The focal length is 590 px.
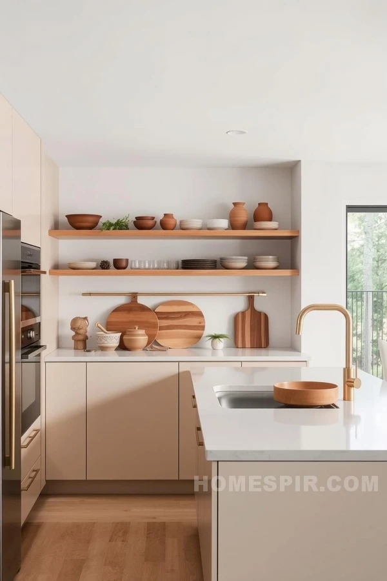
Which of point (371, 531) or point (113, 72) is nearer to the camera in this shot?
point (371, 531)

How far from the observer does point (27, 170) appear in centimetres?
354

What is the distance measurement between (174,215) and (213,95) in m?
1.86

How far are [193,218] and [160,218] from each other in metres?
0.27

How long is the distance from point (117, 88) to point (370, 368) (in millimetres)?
3143

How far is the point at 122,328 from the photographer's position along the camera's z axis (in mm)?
4781

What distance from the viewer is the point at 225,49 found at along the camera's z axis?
7.97ft

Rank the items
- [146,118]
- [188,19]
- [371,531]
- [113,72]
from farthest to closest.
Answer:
[146,118], [113,72], [188,19], [371,531]

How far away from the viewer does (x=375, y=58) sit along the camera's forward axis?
2523 mm

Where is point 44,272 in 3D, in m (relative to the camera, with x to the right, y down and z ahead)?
(-0.99, -0.12, 3.92)

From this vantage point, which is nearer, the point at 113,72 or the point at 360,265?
the point at 113,72

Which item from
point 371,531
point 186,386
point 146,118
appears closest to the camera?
point 371,531

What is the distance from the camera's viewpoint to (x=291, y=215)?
191 inches

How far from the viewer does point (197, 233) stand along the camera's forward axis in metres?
4.45

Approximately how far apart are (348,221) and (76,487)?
2968 mm

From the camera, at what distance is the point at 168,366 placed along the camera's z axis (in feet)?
13.7

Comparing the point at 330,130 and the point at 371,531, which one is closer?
the point at 371,531

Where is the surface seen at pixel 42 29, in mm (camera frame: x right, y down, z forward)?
(-574, -995, 2238)

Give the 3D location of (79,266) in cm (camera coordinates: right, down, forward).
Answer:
(-88, -18, 452)

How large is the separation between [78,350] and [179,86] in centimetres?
239

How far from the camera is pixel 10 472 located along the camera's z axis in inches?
107

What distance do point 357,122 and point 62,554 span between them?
300cm

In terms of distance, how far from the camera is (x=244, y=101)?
10.2 feet
